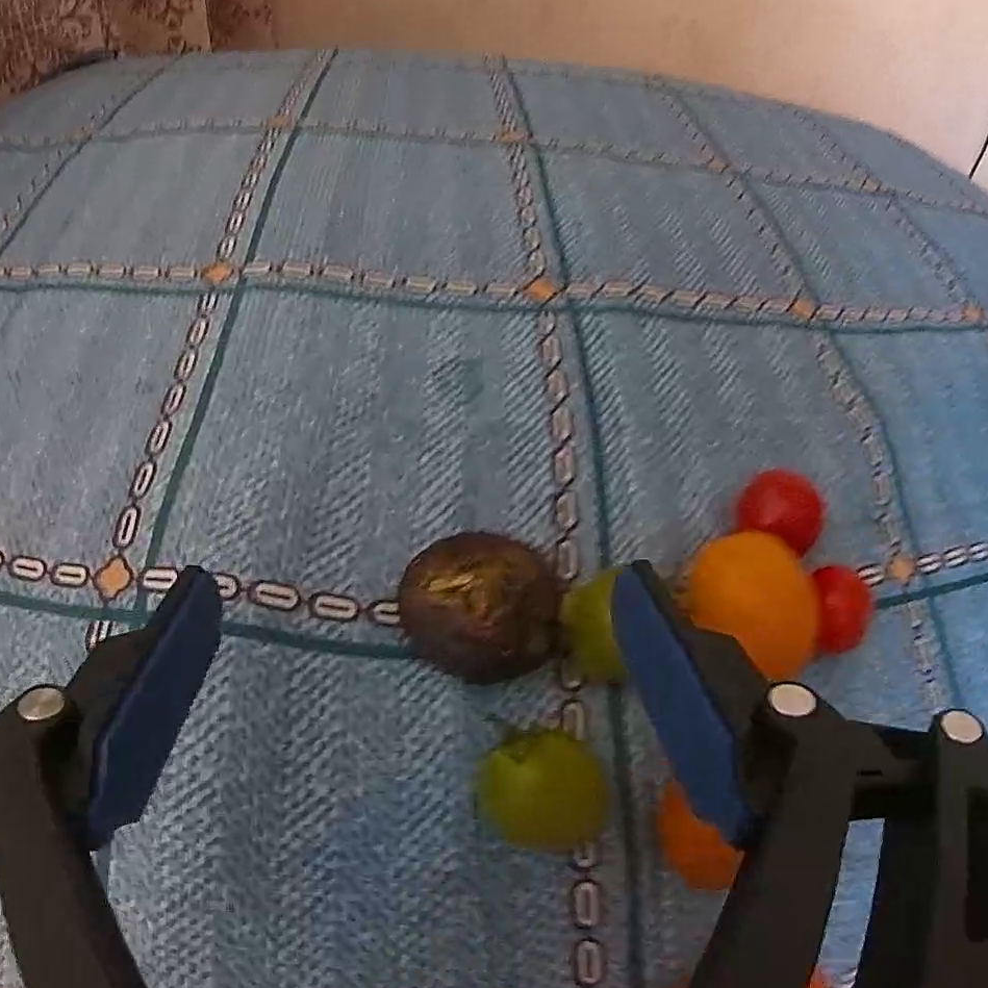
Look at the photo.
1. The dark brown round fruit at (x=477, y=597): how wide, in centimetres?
3.9 cm or so.
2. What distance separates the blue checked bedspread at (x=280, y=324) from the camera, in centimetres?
Somewhere near 22.4 cm.
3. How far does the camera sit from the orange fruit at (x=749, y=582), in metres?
Estimated at 0.141 m.
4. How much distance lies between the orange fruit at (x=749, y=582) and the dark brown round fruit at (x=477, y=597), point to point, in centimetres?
Roughly 7.0 cm.
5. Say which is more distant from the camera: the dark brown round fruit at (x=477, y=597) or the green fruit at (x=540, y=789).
the dark brown round fruit
